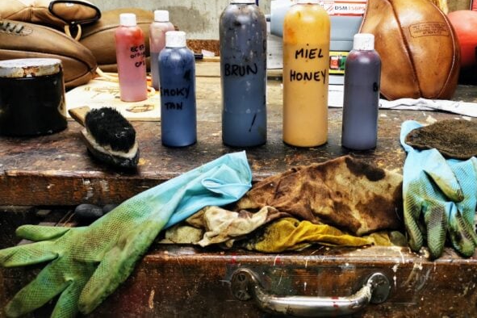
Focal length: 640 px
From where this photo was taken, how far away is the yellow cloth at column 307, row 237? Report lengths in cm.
Around 69.3cm

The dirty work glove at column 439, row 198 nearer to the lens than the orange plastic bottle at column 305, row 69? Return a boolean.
True

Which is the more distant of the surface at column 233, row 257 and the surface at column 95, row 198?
The surface at column 95, row 198

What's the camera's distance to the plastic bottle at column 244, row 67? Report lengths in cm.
Around 85.8cm

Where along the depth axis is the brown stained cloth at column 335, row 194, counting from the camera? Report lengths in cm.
Around 74.9cm

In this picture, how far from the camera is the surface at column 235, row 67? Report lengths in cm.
Around 85.8cm

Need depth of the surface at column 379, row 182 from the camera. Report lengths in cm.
Around 76.0cm

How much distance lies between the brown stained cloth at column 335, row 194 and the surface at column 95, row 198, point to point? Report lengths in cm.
Around 30.0cm

